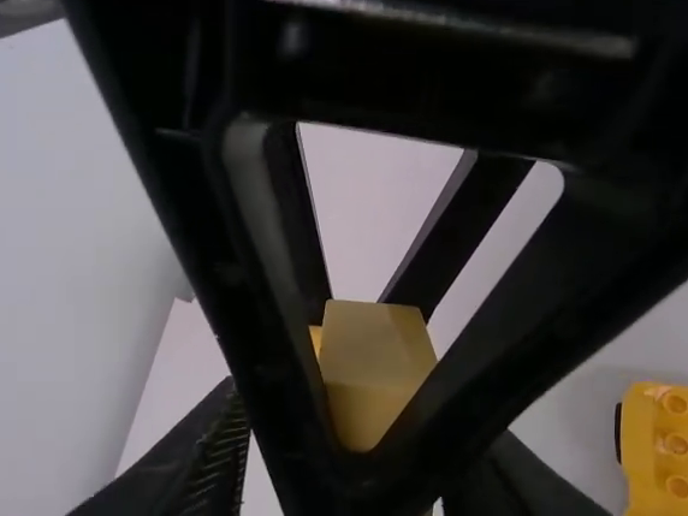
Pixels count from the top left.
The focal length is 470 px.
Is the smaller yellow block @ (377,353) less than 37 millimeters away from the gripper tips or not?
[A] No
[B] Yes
B
